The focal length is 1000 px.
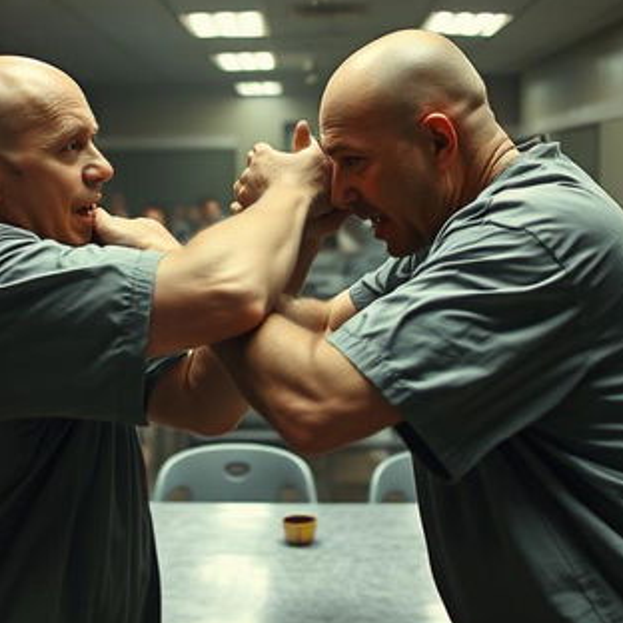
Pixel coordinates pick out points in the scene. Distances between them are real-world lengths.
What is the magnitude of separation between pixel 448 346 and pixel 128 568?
635 mm

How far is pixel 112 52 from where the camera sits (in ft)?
33.8

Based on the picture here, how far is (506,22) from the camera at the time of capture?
8.81 meters

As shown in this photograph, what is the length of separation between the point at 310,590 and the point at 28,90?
126 cm

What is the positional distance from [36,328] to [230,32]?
8.34m

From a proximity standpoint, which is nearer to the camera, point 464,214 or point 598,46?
point 464,214

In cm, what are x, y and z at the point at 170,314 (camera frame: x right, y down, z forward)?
(-17, 0, 121)

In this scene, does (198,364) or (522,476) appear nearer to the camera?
(522,476)

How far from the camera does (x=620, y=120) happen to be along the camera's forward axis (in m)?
9.25

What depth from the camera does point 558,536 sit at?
1.21 m

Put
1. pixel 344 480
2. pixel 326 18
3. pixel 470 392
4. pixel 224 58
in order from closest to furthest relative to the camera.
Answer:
pixel 470 392, pixel 344 480, pixel 326 18, pixel 224 58

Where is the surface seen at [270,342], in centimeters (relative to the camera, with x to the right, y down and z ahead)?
(-5, 4, 123)

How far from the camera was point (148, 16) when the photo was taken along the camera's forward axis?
27.3 feet

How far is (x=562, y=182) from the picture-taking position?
50.2 inches

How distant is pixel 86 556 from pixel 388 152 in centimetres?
70

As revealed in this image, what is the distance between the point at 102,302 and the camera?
1210mm

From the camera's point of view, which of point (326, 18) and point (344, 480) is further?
point (326, 18)

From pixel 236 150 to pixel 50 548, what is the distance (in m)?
12.7

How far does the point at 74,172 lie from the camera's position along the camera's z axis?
4.71ft

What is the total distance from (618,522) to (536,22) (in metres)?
8.30

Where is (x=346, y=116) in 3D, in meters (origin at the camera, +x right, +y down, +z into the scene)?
(0.05, -0.26, 1.35)

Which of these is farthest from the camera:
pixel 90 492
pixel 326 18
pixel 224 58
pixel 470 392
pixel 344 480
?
pixel 224 58

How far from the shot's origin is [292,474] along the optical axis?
3.10 metres
